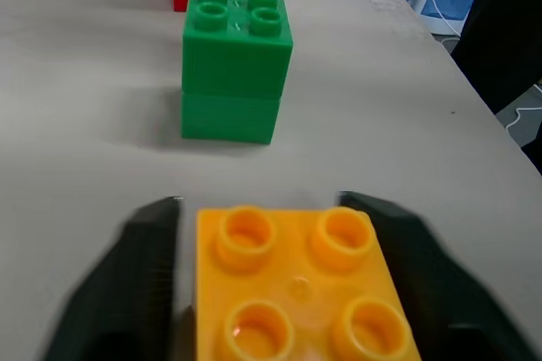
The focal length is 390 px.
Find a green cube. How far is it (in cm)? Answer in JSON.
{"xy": [236, 57], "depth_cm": 11.0}
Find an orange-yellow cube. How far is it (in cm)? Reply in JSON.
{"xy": [307, 325], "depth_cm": 6.5}
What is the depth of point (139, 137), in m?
0.133
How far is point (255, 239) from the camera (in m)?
0.074
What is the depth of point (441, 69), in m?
0.186
